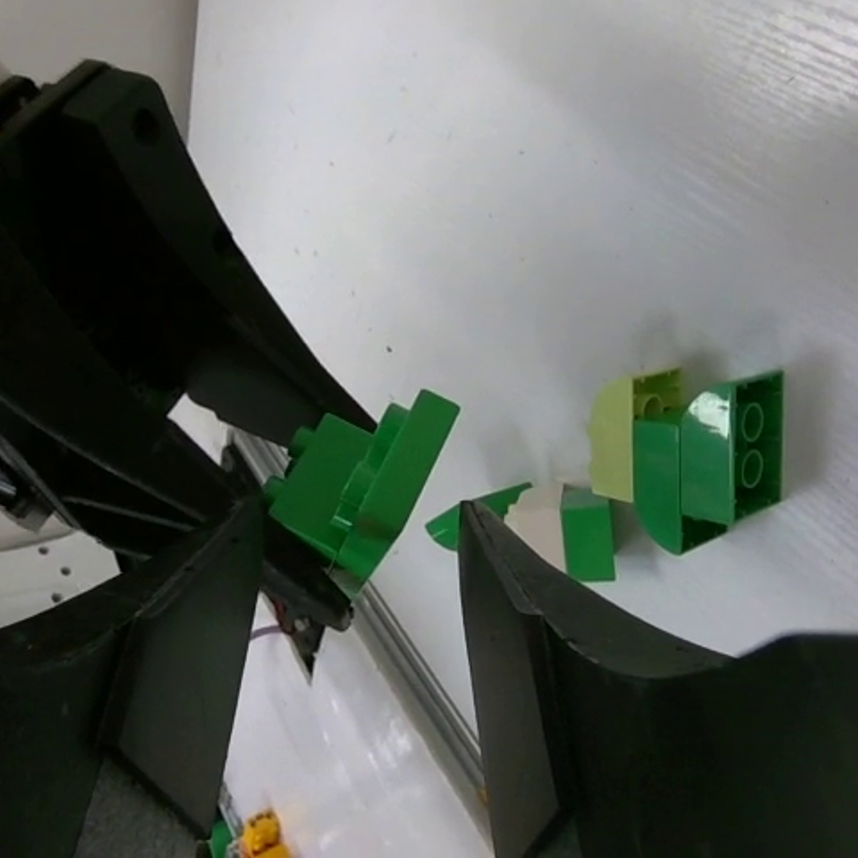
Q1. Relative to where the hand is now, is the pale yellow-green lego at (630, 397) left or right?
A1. Right, judging by the image.

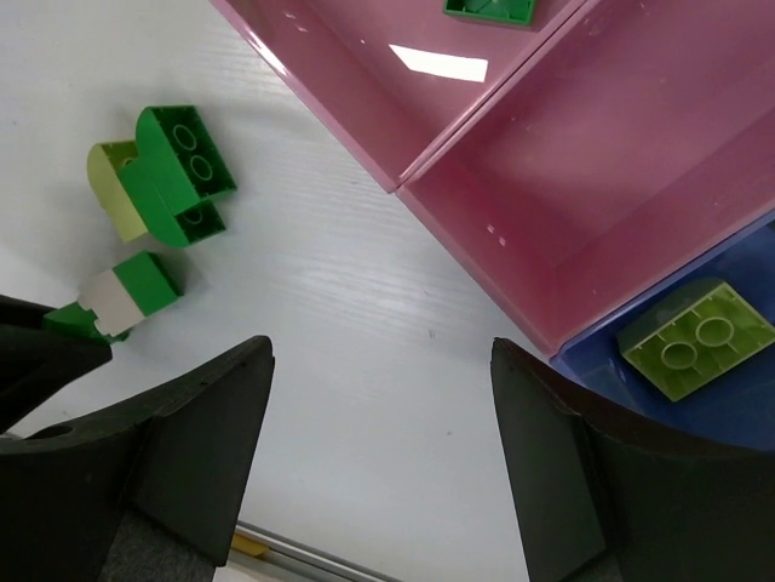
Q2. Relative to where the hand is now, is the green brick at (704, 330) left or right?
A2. Right, judging by the image.

